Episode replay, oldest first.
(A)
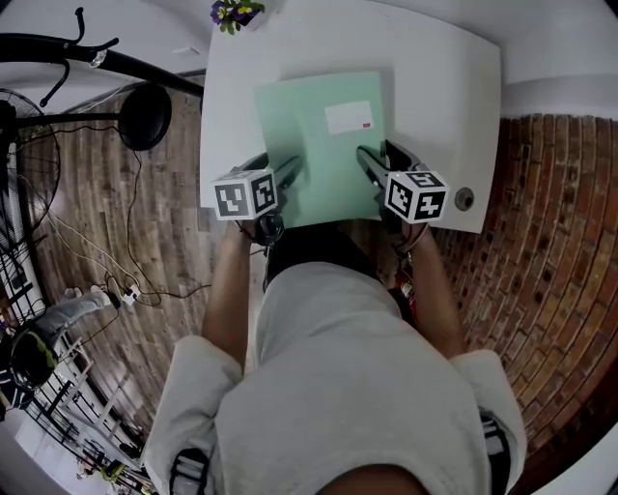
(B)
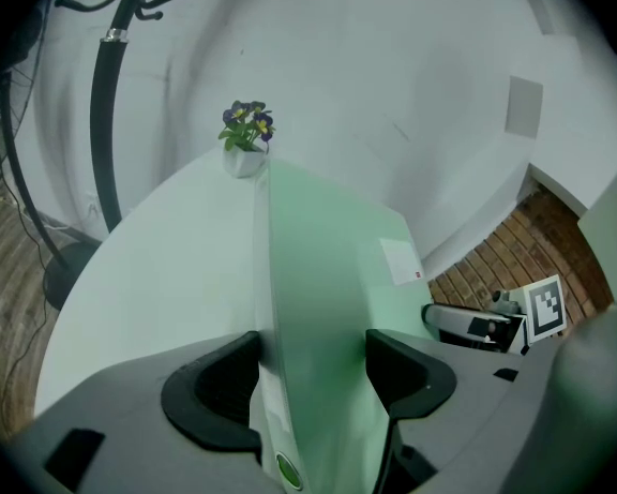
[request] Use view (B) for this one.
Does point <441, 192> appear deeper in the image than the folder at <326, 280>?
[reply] yes
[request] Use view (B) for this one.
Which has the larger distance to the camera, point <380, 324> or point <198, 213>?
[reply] point <198, 213>
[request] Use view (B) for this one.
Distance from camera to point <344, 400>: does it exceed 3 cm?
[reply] yes
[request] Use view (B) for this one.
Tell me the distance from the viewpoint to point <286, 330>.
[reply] around 7.1 cm
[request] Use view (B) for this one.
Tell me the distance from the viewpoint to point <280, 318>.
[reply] around 7.2 cm
